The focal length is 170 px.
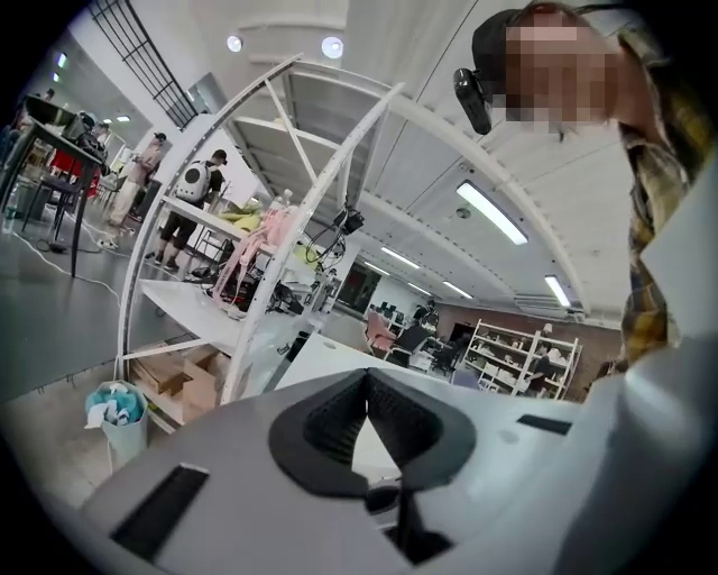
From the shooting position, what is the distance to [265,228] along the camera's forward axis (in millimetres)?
470

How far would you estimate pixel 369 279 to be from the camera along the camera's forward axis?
17.303 feet

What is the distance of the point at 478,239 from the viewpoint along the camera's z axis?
277.7cm

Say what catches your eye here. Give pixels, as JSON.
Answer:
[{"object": "bin", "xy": [116, 413]}]

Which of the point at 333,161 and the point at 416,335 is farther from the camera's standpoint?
the point at 416,335

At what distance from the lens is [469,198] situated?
1.64 metres

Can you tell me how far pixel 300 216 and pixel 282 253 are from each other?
0.381 ft

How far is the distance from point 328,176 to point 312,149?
244 mm

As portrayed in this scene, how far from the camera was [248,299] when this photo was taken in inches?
30.02

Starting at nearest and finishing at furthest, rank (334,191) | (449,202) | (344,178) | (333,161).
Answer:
(333,161) < (344,178) < (334,191) < (449,202)

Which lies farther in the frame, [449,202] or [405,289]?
[405,289]

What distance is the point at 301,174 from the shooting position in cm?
76.5

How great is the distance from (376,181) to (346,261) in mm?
2924

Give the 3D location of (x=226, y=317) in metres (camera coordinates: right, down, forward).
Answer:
(-0.605, 0.149, 0.623)

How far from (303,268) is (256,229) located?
12.07 inches

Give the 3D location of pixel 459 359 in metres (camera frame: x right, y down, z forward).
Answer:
(2.989, 2.358, 4.550)

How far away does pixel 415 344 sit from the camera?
2.14 meters

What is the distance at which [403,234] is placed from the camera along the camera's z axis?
4028mm
